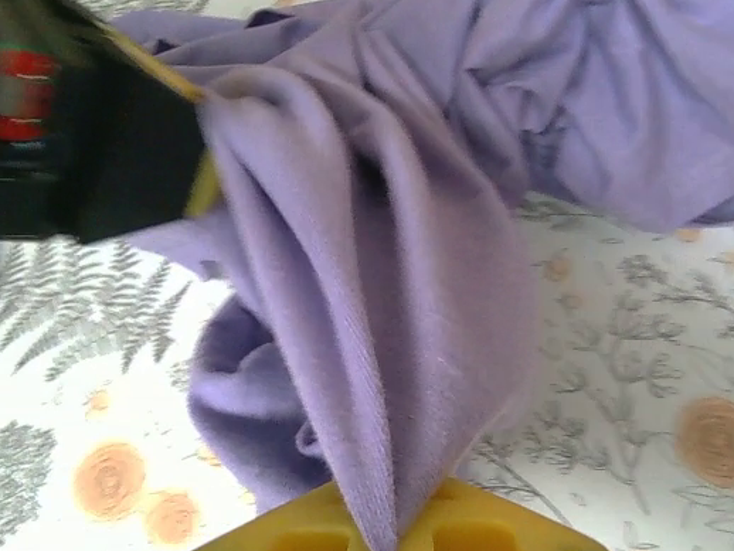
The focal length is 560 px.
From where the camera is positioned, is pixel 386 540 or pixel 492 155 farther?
pixel 492 155

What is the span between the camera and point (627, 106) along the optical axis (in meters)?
0.25

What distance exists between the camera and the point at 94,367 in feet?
1.00

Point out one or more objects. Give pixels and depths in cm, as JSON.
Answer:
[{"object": "t-shirt", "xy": [493, 140], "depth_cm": 26.5}, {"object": "counter", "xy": [636, 397], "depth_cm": 25.2}]

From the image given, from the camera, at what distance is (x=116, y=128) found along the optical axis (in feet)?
0.49

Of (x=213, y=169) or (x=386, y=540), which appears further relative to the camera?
(x=213, y=169)

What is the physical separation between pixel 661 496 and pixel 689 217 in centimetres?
13.0

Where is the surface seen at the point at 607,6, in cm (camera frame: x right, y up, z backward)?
(10.8, 12.0, -24.4)

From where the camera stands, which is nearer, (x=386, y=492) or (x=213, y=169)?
(x=386, y=492)

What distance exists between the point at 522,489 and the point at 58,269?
0.939ft

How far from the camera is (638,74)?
0.808 ft

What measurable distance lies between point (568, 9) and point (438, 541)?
24.5 centimetres

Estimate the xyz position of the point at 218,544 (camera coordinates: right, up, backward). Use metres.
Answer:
(-0.018, -0.033, -0.067)

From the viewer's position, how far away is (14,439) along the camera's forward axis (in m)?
0.30

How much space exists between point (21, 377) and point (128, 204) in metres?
0.20

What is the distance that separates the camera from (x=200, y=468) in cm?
27.3

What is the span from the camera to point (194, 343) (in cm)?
29.9

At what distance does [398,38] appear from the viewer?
0.27 m
